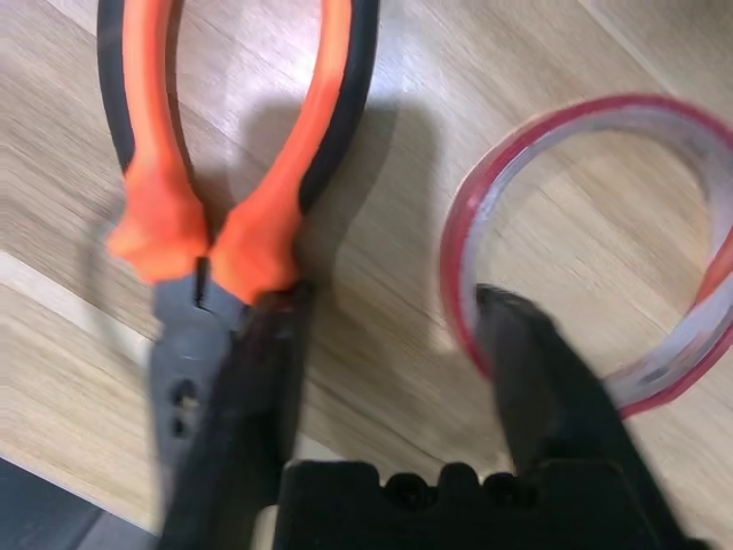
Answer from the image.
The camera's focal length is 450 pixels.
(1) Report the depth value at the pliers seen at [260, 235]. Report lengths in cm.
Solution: I'd say 10.9 centimeters.
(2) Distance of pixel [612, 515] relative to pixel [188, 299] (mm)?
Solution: Estimated: 94 millimeters.
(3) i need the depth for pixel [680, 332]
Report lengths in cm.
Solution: It's roughly 14.3 centimeters from the lens.
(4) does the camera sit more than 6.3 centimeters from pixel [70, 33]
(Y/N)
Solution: Y
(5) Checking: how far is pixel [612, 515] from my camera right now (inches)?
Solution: It's about 2.3 inches away.
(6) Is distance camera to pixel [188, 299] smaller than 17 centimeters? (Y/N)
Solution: Y
